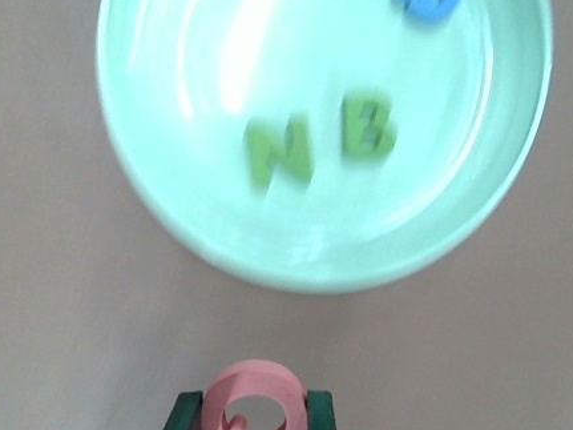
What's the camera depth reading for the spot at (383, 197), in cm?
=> 25.6
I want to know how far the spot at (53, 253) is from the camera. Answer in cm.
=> 25.1
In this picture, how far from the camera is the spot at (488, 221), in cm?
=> 26.7
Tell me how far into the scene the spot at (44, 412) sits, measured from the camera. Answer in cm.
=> 26.3
